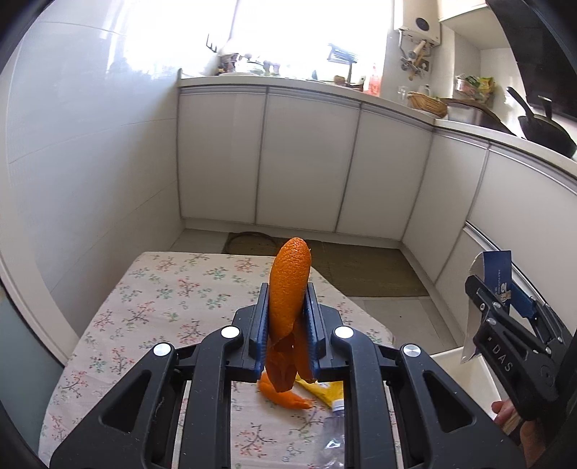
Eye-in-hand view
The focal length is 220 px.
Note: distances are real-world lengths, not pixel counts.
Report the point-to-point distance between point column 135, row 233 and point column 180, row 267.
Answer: The distance from point column 135, row 233 to point column 180, row 267 is 36.0 centimeters.
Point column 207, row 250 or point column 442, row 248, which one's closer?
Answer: Depth-wise, of point column 442, row 248 and point column 207, row 250, the nearer is point column 442, row 248.
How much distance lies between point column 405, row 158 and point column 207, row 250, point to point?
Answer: The straight-line distance between point column 405, row 158 and point column 207, row 250 is 104.4 centimeters.
